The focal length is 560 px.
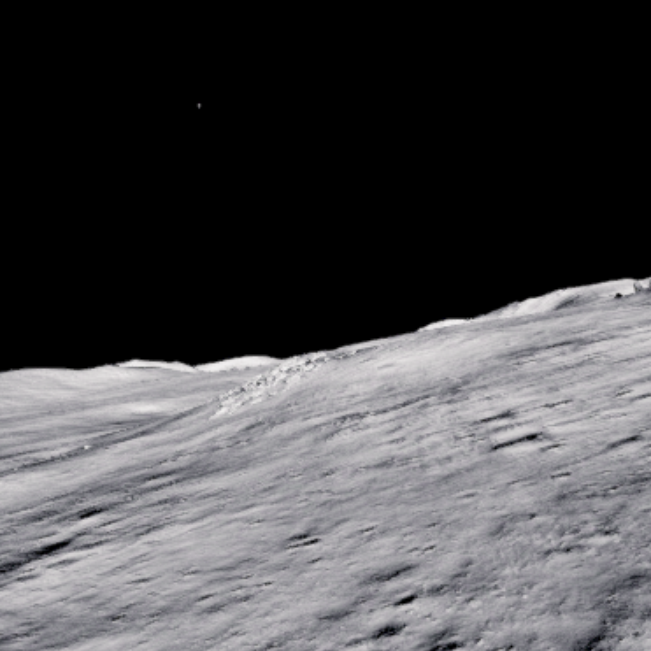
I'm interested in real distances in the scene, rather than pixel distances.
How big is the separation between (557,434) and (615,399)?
3.31 metres

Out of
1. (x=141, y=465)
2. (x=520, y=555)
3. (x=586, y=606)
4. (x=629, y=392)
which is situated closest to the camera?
(x=586, y=606)

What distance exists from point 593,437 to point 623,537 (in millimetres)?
5816

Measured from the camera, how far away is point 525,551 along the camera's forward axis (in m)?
11.5

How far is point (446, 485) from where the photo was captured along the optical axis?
51.8 ft

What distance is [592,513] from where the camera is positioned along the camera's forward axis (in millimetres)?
12320

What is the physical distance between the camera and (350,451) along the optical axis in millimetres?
21404

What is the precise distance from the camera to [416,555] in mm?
12343

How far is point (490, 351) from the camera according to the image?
33.7 meters

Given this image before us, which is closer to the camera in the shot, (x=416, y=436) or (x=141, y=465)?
(x=416, y=436)

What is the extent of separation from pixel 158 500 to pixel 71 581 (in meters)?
6.02

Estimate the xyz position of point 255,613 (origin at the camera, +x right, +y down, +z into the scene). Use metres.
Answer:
(-1.47, 5.63, 11.56)

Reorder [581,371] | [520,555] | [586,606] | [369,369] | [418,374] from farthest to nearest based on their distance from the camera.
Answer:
[369,369], [418,374], [581,371], [520,555], [586,606]

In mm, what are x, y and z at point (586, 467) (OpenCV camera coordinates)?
(6171, 3363, 14656)

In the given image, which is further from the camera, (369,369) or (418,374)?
(369,369)

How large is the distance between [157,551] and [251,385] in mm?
28000

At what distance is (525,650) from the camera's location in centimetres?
877

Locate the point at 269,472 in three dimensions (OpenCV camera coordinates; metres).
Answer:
(-2.24, 5.44, 21.41)

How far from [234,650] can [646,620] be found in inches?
257

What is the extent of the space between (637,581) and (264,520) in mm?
9700

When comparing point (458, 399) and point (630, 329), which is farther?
point (630, 329)

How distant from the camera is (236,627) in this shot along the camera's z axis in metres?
11.2

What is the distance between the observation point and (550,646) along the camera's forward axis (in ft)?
28.6
